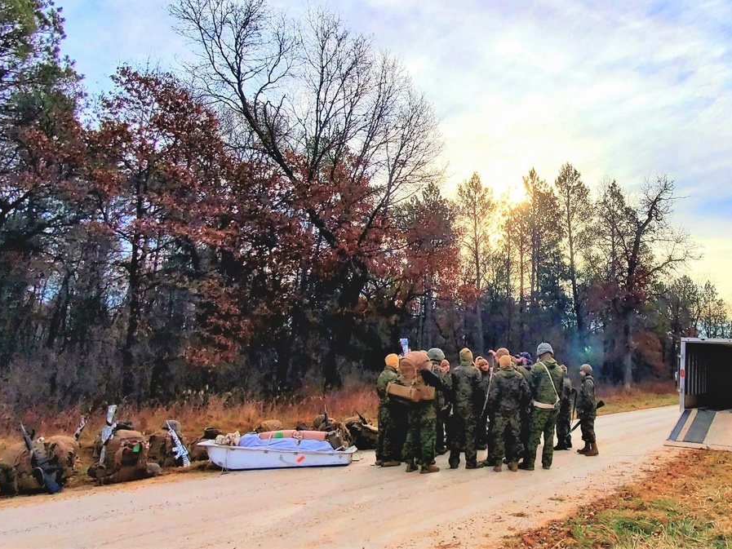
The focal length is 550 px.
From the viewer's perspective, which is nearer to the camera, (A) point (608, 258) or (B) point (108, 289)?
(B) point (108, 289)

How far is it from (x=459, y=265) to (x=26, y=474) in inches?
758

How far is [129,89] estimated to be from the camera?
18.9 meters

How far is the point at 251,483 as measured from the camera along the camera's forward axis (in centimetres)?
869

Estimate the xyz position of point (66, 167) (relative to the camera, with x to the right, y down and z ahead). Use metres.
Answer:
(-9.85, -3.52, 17.86)

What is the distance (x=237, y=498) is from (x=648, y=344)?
39.4 metres

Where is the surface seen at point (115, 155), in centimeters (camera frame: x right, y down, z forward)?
(-815, -388, 1767)

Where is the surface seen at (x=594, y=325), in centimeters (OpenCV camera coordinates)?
(1923, 425, 4607)

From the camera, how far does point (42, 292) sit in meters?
19.7

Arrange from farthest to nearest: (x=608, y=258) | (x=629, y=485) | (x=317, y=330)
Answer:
(x=608, y=258) > (x=317, y=330) > (x=629, y=485)

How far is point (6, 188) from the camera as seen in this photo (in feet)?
60.7

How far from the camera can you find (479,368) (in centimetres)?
1067

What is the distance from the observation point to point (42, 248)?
1928 centimetres

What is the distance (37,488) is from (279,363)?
1259 centimetres

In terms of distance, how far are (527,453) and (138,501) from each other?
6.37 metres

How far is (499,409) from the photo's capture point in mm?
9645

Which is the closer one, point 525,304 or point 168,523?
point 168,523

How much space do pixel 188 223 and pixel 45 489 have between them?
34.1 feet

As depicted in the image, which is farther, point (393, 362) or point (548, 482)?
point (393, 362)

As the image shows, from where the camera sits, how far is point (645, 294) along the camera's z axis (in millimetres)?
39701

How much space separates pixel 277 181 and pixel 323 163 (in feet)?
9.75

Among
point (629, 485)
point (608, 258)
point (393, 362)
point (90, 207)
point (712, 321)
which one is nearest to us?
point (629, 485)

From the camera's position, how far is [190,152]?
18934 mm
